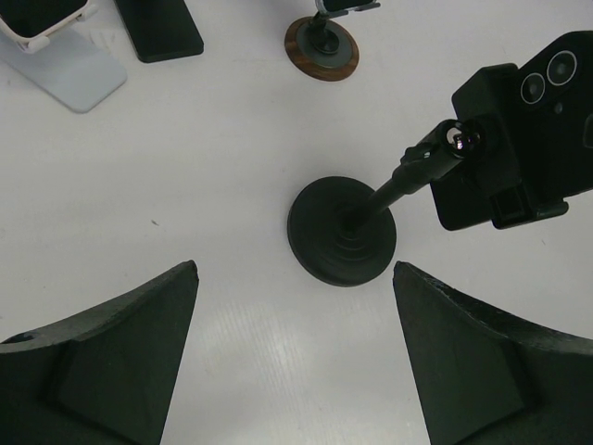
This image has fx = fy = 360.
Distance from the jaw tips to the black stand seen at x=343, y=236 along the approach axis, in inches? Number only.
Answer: 5.2
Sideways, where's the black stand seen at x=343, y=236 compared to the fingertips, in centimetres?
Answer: right: 4.3
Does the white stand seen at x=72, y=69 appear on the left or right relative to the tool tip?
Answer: left
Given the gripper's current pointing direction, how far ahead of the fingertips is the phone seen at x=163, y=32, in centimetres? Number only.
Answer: 31.5
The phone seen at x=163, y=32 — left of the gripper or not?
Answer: Yes
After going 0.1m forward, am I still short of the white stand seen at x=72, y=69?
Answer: Yes
